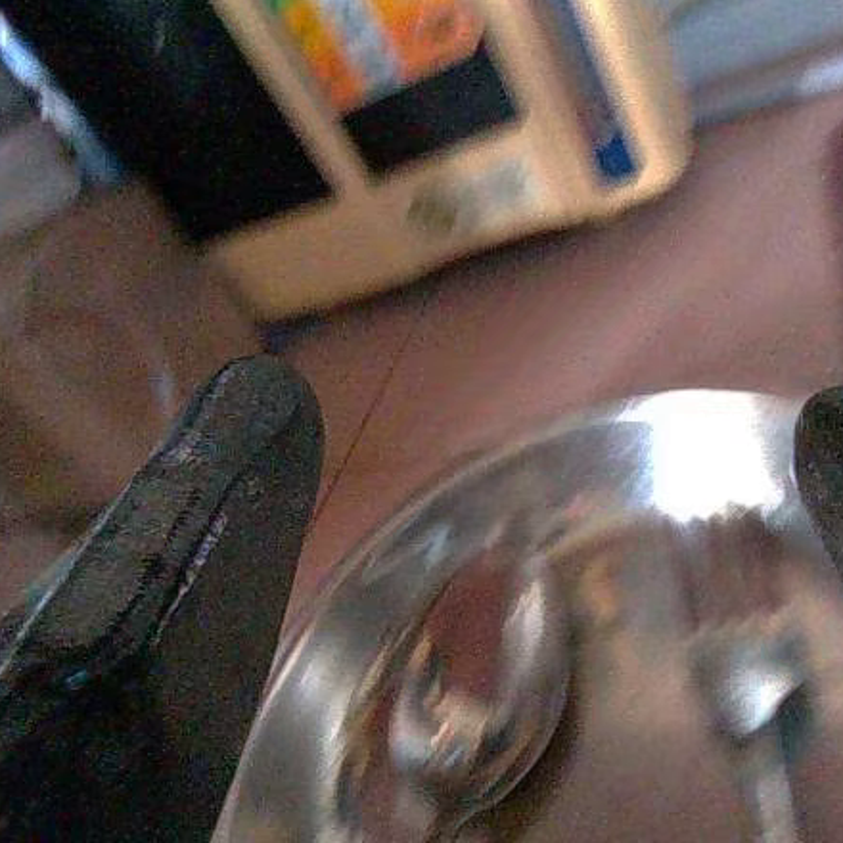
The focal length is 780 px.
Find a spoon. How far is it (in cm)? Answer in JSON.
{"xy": [483, 688], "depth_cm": 17.6}
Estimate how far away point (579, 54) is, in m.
0.269
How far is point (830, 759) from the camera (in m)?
0.145
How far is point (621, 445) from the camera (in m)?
0.204
